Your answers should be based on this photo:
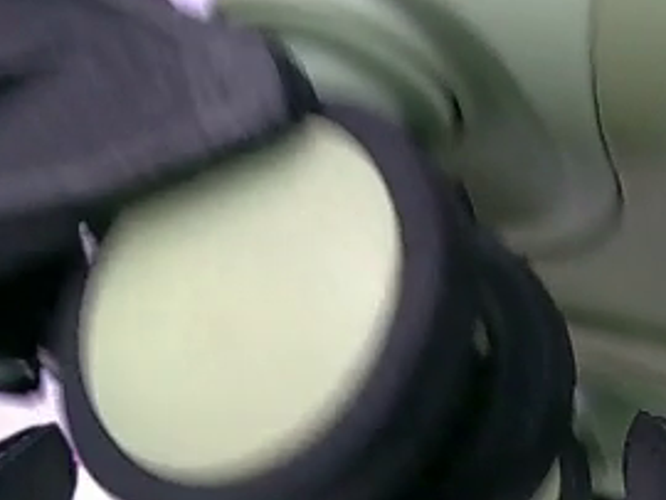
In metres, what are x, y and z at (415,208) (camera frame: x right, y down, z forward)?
(0.010, -0.005, 0.121)

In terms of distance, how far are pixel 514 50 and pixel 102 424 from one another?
7.6 cm

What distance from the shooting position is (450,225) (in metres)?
0.12

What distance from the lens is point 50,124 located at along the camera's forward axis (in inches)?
5.63

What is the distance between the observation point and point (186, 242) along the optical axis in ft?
0.43

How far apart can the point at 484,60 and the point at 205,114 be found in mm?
41

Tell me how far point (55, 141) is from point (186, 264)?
0.095 feet

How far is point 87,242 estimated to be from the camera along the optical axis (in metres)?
0.14

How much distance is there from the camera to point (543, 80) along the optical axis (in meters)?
0.14

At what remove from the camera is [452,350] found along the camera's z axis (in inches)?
4.70

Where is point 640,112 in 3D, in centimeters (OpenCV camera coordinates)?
(4.3, -1.9, 13.7)

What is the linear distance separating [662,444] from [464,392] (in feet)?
0.10

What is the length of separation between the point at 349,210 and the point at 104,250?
0.117 ft

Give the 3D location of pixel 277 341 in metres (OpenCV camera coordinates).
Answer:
(-0.007, 0.011, 0.119)

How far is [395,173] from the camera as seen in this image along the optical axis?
0.12 metres

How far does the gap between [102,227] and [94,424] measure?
1.09 inches

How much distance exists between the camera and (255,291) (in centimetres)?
12.3

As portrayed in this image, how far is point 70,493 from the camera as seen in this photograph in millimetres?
150
